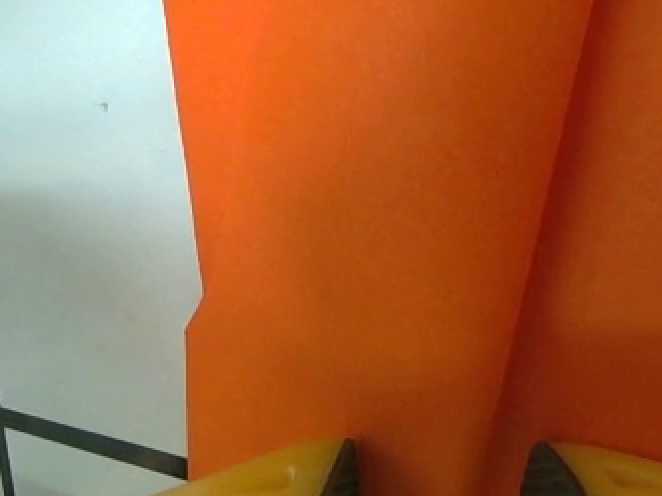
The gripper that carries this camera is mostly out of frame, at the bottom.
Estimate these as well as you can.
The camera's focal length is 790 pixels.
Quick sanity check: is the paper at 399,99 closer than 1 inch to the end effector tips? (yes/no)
no
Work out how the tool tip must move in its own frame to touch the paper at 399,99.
left by 0.2 inches / up by 1.8 inches / forward by 0.3 inches
